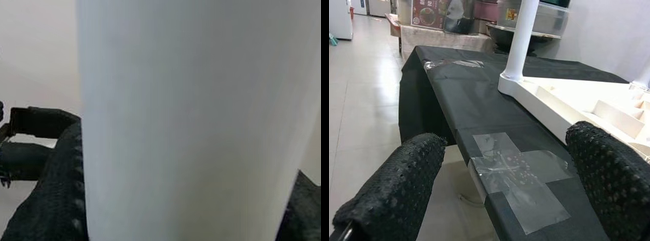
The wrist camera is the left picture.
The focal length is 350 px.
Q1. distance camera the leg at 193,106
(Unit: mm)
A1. 55 millimeters.

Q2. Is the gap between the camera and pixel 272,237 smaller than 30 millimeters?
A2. No.

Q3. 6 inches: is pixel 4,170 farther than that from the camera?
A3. Yes.

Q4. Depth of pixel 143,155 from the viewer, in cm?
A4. 6.1 centimeters.

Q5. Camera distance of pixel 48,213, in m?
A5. 0.061 meters.

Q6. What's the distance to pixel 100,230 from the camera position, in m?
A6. 0.061 meters.

